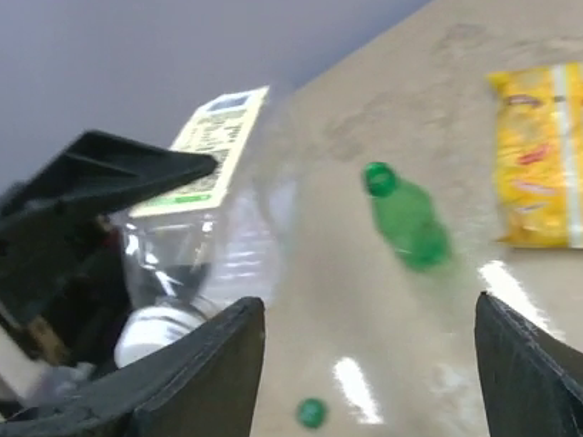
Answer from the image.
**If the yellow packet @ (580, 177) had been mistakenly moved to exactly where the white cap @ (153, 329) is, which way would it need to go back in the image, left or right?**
right

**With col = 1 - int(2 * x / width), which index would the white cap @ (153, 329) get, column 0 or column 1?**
column 1

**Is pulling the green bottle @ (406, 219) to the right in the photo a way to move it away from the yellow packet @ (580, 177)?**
no

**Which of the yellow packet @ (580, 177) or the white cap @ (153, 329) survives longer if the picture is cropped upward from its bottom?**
the yellow packet

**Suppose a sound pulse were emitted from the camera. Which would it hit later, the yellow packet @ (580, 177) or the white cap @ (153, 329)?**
the yellow packet

